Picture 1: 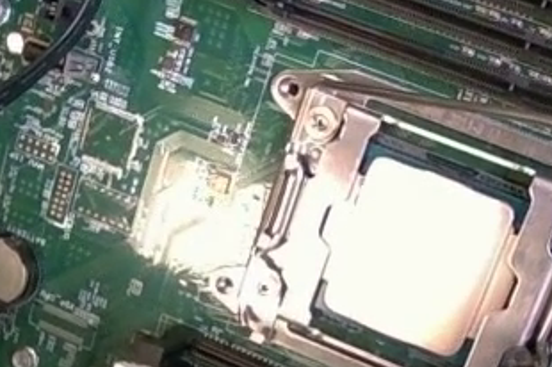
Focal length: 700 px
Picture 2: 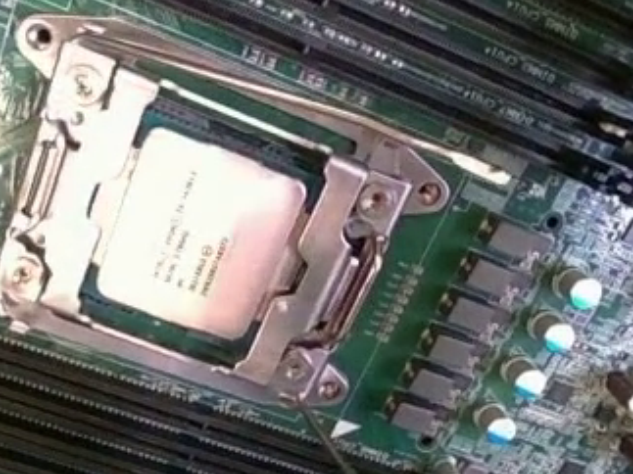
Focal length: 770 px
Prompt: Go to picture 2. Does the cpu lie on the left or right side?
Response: Left.

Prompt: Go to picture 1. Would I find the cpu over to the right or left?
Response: Right.

